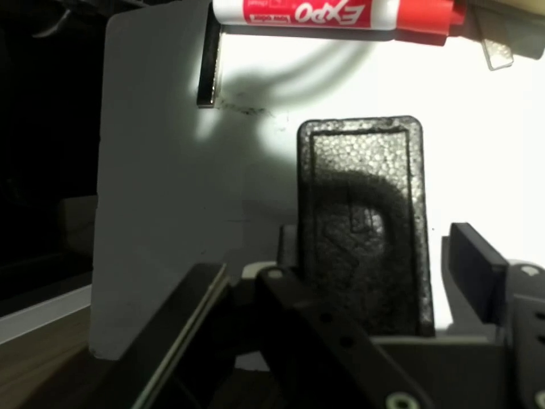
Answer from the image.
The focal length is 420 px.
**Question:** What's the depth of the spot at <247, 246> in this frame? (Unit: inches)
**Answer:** about 8.4 in

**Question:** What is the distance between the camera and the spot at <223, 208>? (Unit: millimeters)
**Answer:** about 220 mm

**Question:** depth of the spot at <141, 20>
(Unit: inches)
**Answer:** about 9.6 in

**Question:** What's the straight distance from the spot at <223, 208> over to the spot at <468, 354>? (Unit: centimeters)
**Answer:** about 15.4 cm

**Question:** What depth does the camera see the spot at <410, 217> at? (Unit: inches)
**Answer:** about 5.6 in

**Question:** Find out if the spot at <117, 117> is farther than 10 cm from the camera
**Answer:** yes

